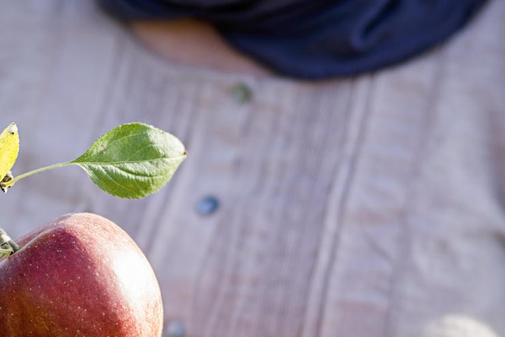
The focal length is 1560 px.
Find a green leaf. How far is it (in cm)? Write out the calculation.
Location: (132, 160)
Edges: (70, 164), (185, 152)
Apparent size = sqrt((185 - 70)^2 + (164 - 152)^2) = 116 px
Actual size ≈ 5.1 cm
Depth = focal length * actual size / apparent size = 1560 * 5.1 / 116 = 68.6 cm
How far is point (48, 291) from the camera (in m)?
0.698
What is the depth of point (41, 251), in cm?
70.0
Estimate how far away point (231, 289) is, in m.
0.819
